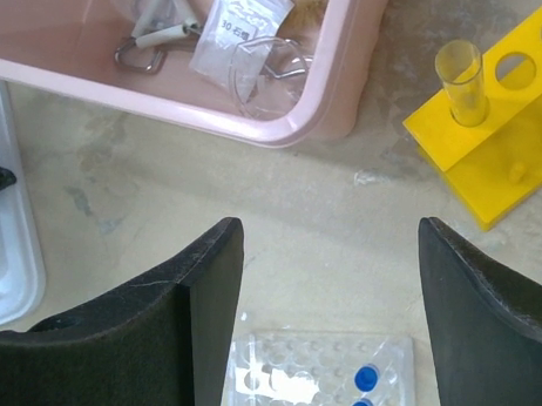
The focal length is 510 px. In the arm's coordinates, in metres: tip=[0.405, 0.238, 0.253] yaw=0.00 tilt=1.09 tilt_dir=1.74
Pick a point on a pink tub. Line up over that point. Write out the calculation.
Pink tub: pixel (31, 26)
Going straight down, the gripper lands at: (429, 246)
Offset right in the image ≈ -0.291 m
Offset up in the image ≈ 0.168 m
Image right, in the arm's axes = (cos(yaw), sin(yaw)) = (cos(0.00), sin(0.00)) = (1.000, 0.000)
Image up, in the arm's axes = (-sin(yaw), cos(yaw)) = (0.000, 1.000)
Move = offset right × image right + offset up × image up = -0.291 × (1.000, 0.000) + 0.168 × (0.000, 1.000) = (-0.291, 0.168) m
New position = tip + move = (0.405, 0.238) + (-0.291, 0.168) = (0.114, 0.406) m
Distance to move = √((-0.291)² + 0.168²) = 0.336 m
Lined up already (within 0.02 m)? 0.336 ≥ 0.02, so no
